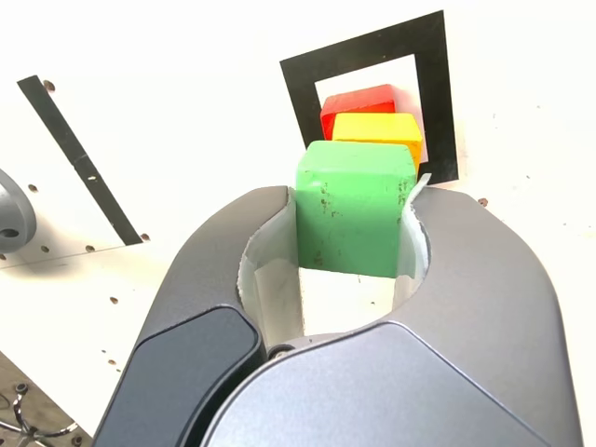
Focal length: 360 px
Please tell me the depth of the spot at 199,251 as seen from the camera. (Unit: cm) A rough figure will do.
9

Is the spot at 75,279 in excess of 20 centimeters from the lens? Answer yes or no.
Yes

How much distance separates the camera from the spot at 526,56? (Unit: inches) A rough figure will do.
8

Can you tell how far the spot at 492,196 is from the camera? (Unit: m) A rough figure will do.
0.25

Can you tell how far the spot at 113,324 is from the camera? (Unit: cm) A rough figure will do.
40

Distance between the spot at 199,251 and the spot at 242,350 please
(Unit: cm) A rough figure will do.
3

